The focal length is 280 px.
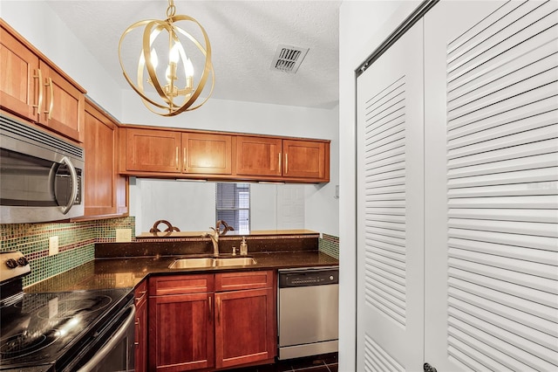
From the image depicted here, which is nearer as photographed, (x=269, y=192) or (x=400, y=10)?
(x=400, y=10)

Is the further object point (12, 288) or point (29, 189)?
point (12, 288)

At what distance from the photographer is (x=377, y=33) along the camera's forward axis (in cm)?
119

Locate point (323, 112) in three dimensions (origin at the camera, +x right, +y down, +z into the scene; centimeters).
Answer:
(52, -86, 332)

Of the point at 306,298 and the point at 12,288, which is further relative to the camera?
the point at 306,298

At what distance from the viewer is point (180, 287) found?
2.32 meters

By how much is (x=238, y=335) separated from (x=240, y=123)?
2.05m

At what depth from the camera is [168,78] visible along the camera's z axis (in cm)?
141

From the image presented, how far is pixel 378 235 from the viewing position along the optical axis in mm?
1187

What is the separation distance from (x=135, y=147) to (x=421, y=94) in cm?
251

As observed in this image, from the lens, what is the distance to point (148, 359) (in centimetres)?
223

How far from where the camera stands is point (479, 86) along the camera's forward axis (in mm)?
733

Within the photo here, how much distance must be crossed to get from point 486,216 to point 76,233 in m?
2.84

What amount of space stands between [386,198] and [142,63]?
4.53 ft

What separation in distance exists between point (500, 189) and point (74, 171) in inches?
69.7

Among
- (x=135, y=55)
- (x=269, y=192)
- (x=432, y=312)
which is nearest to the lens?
(x=432, y=312)

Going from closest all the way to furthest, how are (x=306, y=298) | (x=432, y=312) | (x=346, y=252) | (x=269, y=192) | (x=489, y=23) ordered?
(x=489, y=23) < (x=432, y=312) < (x=346, y=252) < (x=306, y=298) < (x=269, y=192)

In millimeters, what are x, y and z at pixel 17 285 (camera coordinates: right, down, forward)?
(-1454, 551, 1584)

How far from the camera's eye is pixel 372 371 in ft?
3.97

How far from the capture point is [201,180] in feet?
9.78

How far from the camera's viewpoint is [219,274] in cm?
241

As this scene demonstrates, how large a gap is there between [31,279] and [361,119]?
2.23 metres

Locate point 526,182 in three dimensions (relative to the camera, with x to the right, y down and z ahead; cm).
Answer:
(53, -1, 61)
